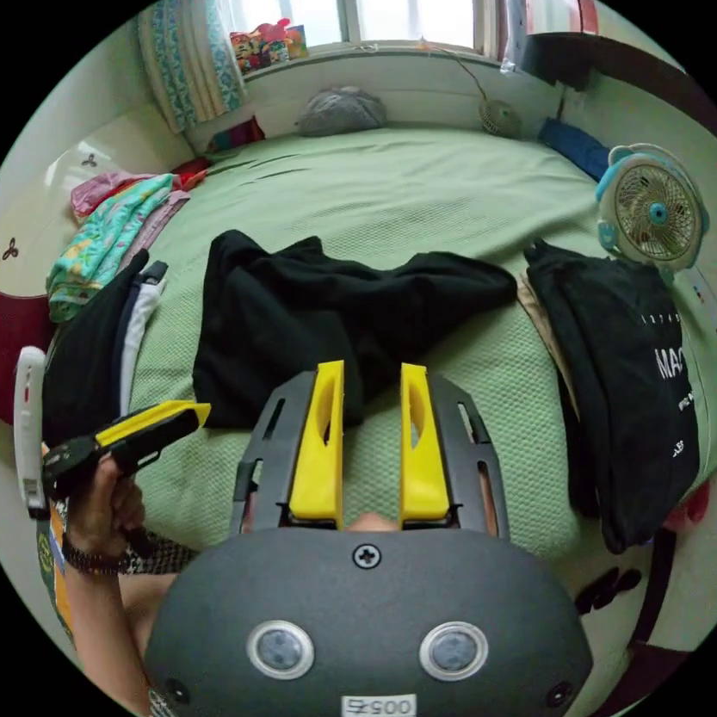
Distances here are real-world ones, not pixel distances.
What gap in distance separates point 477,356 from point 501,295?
0.082 m

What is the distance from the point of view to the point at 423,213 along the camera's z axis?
354mm

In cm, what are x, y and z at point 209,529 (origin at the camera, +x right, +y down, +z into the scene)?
(-16.9, 18.3, 19.4)

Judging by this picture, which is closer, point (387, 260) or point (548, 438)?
point (548, 438)

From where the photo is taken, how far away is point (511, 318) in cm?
24.2

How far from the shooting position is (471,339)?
24.2cm

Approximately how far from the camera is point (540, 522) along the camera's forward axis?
0.147 meters

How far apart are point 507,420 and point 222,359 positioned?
0.989 feet

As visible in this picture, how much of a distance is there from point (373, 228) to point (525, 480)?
1.267 ft

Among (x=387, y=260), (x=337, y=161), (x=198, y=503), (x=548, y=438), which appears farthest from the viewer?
(x=337, y=161)

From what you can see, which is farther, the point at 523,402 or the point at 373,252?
the point at 373,252

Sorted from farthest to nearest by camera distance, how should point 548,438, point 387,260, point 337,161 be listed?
point 337,161 → point 387,260 → point 548,438

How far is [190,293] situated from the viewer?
13.31 inches

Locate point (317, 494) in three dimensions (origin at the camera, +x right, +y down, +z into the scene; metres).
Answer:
(-0.012, 0.038, 0.061)

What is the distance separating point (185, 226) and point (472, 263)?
0.705 m

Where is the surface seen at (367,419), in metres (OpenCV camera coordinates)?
(0.008, 0.057, 0.219)

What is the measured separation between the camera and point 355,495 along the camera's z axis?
188mm

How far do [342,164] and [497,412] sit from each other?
2.278 feet

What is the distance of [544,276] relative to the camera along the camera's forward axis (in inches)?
8.48

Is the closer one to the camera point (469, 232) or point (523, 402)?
point (523, 402)

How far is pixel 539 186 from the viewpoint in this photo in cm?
41.5

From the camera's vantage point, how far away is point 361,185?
0.441 m

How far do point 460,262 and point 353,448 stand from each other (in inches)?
9.23
